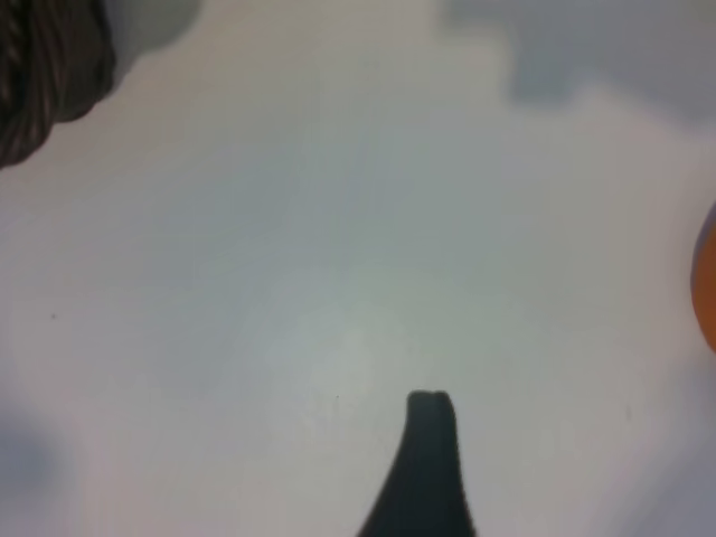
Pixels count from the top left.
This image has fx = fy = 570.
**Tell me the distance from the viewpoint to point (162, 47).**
11.8 in or so.

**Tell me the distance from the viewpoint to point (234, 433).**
12.1 in or so.

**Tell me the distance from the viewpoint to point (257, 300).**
11.9 in or so.

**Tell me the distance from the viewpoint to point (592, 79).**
10.8 in or so.

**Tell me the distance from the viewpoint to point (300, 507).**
12.1 in or so.

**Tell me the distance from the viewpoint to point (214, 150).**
11.8 in or so.

